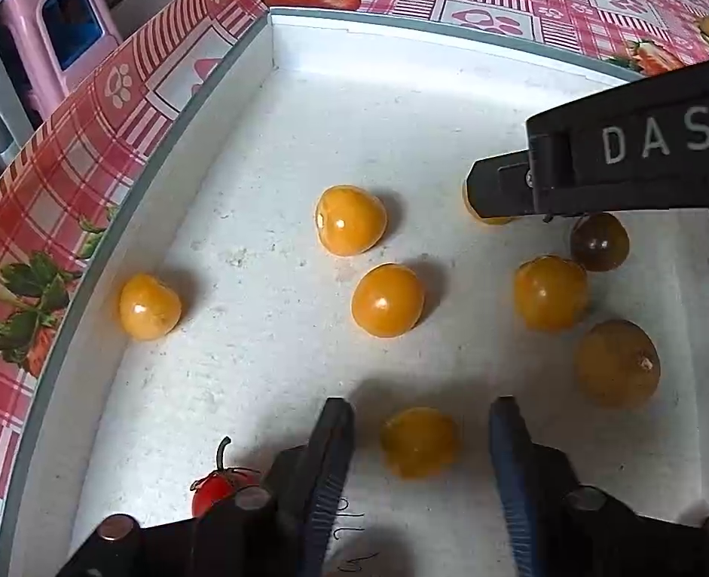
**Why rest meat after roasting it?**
Resting lets the juices settle, so less runs out when the meat is cut.

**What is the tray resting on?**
A patterned red and white cloth.

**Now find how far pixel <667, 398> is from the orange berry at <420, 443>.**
roughly 94 millimetres

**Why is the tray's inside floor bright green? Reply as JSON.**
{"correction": "The tray's inside floor is white, not bright green."}

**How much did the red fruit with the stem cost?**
Can't tell from the photo.

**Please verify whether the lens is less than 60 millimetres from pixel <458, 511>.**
nope

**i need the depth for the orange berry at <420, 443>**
roughly 110 millimetres

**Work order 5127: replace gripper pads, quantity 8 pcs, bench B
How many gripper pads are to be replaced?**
8 pcs

